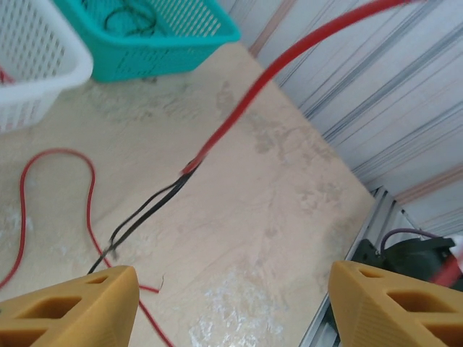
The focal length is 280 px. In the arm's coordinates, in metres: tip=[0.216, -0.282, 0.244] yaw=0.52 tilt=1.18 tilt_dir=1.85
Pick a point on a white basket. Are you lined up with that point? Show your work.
White basket: at (44, 56)
Spot straight below the gripper: (100, 343)
Offset right in the image ≈ -0.138 m
Offset up in the image ≈ 0.245 m
Image right, in the arm's axes = (cos(yaw), sin(yaw)) = (cos(0.52), sin(0.52)) = (0.868, 0.497)
Image up, in the arm's axes = (-sin(yaw), cos(yaw)) = (-0.497, 0.868)
Move = offset right × image right + offset up × image up = -0.138 × (0.868, 0.497) + 0.245 × (-0.497, 0.868) = (-0.242, 0.144) m
New position = tip + move = (0.216, -0.282) + (-0.242, 0.144) = (-0.026, -0.138) m
Length of the move = √((-0.242)² + 0.144²) = 0.282 m
Lined up (within 0.02 m)? 0.282 ≥ 0.02, so no
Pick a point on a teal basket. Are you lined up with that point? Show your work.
Teal basket: at (169, 39)
Spot straight below the gripper: (100, 343)
Offset right in the image ≈ -0.026 m, after correcting for the viewing angle (in raw pixels, the point is right of the landing spot)
Offset up in the image ≈ 0.324 m
Image right, in the arm's axes = (cos(yaw), sin(yaw)) = (cos(0.52), sin(0.52)) = (0.868, 0.497)
Image up, in the arm's axes = (-sin(yaw), cos(yaw)) = (-0.497, 0.868)
Move = offset right × image right + offset up × image up = -0.026 × (0.868, 0.497) + 0.324 × (-0.497, 0.868) = (-0.184, 0.268) m
New position = tip + move = (0.216, -0.282) + (-0.184, 0.268) = (0.032, -0.014) m
Length of the move = √((-0.184)² + 0.268²) = 0.325 m
Lined up (within 0.02 m)? 0.325 ≥ 0.02, so no
